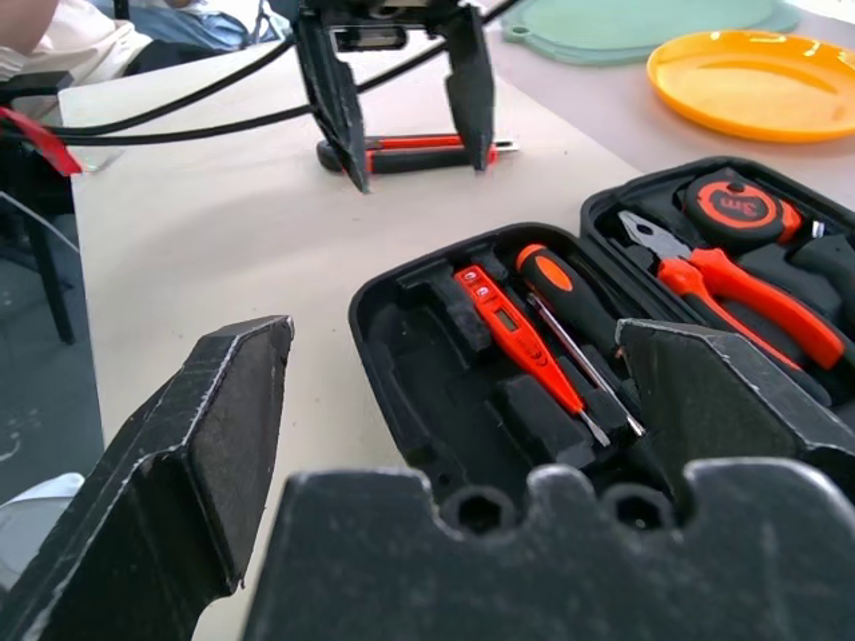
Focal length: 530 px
1. Teleop here, how wide is the black-and-orange screwdriver located at (512, 330) so I can set the jaws? Use a full sentence.
The black-and-orange screwdriver located at (512, 330) is approximately 0.6 inches in width.
2. Along the viewing direction, how far away is the orange-and-black utility knife located at (390, 154)? Use a full sentence.
Seen from the camera, the orange-and-black utility knife located at (390, 154) lies at a depth of 15.4 inches.
3. What is the true 3D distance from the black-and-orange screwdriver located at (512, 330) to the orange-and-black utility knife located at (390, 154)? Use a full sentence.
The distance from the black-and-orange screwdriver located at (512, 330) to the orange-and-black utility knife located at (390, 154) is 7.7 inches.
4. Estimate the distance between the camera and the black-and-orange screwdriver located at (512, 330). Use a full sentence.
The range from the camera to the black-and-orange screwdriver located at (512, 330) is 10.3 inches.
